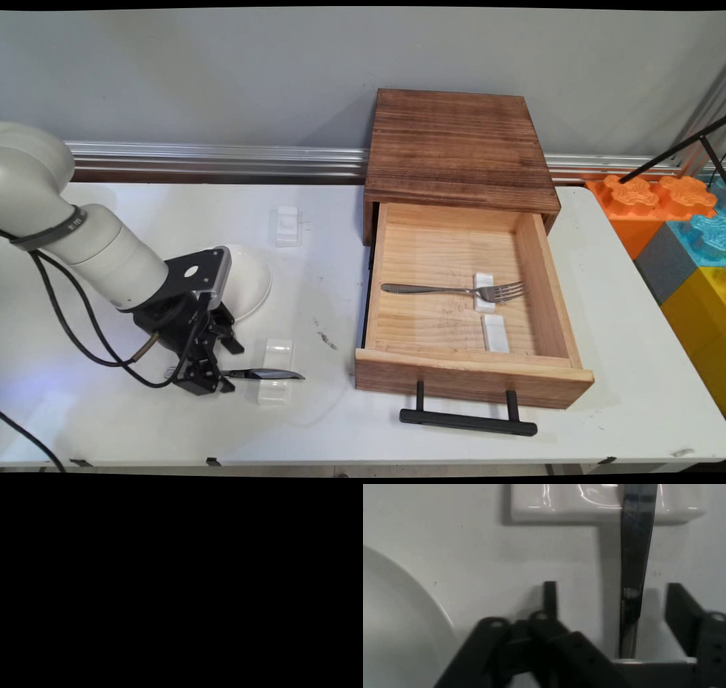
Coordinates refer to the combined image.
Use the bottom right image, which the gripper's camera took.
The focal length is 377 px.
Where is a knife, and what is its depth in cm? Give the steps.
Location: (636, 506)
Edges: (621, 531), (651, 534)
Apparent size = √((651 − 621)² + (534 − 531)²) = 30 px
Physical size ≈ 1.5 cm
Distance from the camera = focal length × physical size ÷ apparent size = 377 × 1.5 ÷ 30 = 18.9 cm
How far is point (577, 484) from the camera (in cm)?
18.7
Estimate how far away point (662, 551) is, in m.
0.203
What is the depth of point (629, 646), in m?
0.190
